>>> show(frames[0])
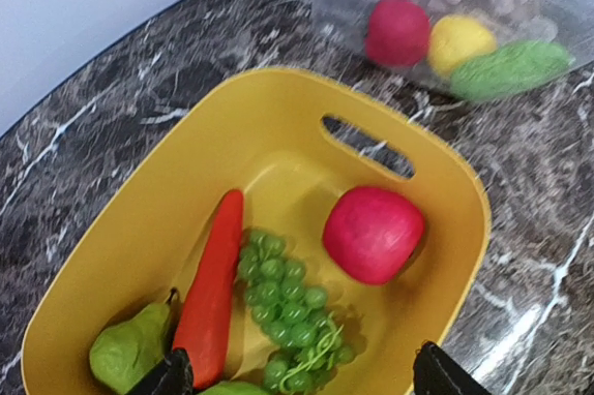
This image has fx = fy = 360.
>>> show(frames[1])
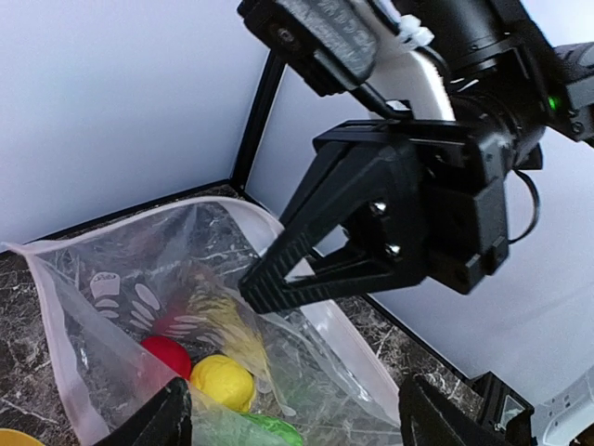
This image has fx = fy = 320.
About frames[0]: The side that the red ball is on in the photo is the right.
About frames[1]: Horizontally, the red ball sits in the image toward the left.
